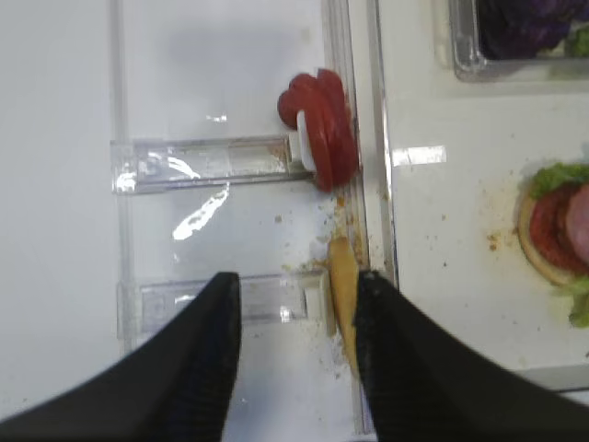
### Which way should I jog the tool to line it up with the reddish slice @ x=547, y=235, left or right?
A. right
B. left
A. right

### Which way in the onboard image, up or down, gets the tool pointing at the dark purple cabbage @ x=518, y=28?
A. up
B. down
A. up

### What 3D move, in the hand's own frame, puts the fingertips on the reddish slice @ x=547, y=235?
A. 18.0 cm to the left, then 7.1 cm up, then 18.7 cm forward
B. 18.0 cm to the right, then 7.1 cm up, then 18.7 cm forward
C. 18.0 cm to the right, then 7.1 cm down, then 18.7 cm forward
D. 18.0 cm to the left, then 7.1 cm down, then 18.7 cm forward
C. 18.0 cm to the right, then 7.1 cm down, then 18.7 cm forward

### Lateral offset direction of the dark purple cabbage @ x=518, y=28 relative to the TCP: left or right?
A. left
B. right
B. right

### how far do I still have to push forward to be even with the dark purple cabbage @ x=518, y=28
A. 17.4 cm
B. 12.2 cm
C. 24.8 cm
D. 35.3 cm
C. 24.8 cm

